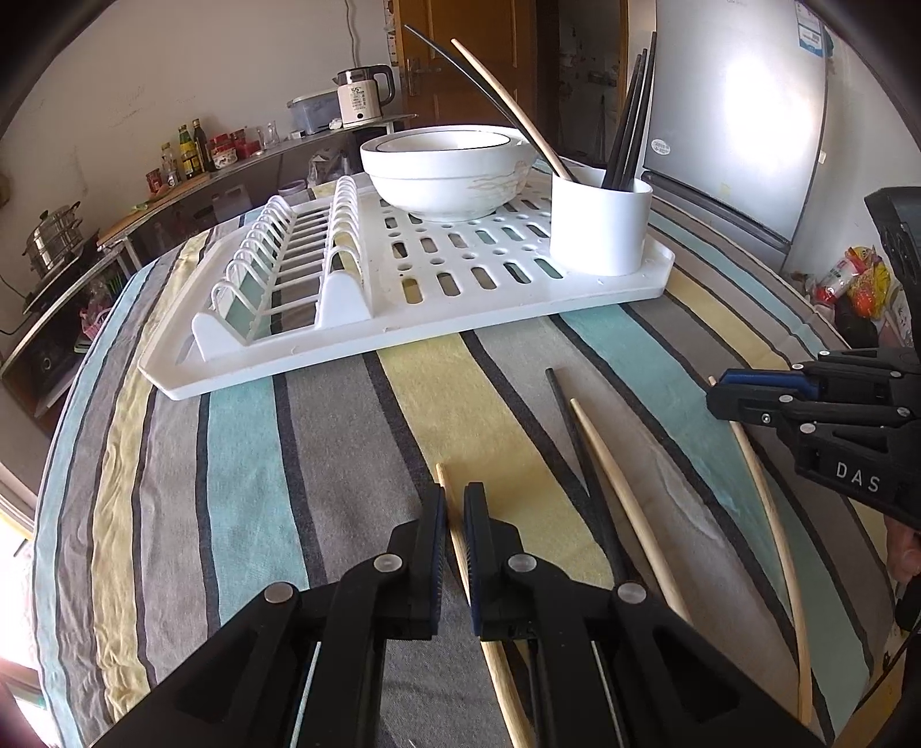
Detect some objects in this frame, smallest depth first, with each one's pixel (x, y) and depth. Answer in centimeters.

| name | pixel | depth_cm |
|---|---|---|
| black chopstick | [622, 569] | 10.9 |
| white dish rack | [350, 272] | 16.9 |
| black chopstick | [629, 173] | 18.8 |
| white cup | [596, 231] | 18.9 |
| white bowl | [442, 174] | 21.7 |
| plastic storage container | [231, 203] | 103.0 |

